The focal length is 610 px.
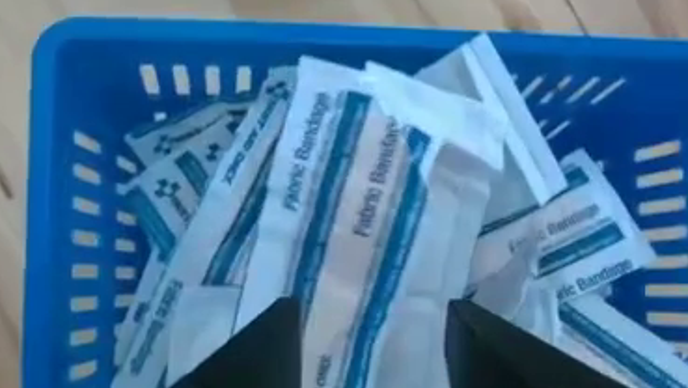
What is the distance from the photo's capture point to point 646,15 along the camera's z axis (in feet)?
0.669

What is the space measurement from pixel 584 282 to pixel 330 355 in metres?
0.059

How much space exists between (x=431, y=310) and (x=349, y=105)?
4.3 centimetres

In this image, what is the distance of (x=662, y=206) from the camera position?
148 mm

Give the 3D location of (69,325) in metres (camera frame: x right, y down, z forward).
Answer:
(-0.055, 0.026, 0.117)

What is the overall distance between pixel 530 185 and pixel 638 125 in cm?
4.4

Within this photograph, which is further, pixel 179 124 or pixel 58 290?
pixel 179 124

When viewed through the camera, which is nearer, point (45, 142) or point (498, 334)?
point (498, 334)

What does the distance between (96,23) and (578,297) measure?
0.114 metres

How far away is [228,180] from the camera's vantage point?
12.7cm

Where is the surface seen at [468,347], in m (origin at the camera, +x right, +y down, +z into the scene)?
(0.019, 0.023, 0.092)

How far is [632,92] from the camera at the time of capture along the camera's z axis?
5.67 inches

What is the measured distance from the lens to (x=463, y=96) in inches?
4.85

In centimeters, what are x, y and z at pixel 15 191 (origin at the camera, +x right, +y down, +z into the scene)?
(-9.1, -0.1, 16.3)

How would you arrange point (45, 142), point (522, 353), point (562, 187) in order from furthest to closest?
point (562, 187), point (45, 142), point (522, 353)

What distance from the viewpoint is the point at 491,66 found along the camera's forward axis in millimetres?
125

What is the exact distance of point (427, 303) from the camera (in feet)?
0.392

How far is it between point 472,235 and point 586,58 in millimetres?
45

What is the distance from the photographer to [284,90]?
126mm

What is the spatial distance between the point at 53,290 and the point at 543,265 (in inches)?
3.94

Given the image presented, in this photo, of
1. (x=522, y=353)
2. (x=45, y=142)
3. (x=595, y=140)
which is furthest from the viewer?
(x=595, y=140)

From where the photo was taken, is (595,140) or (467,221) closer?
(467,221)

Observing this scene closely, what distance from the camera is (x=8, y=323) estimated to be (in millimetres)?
157
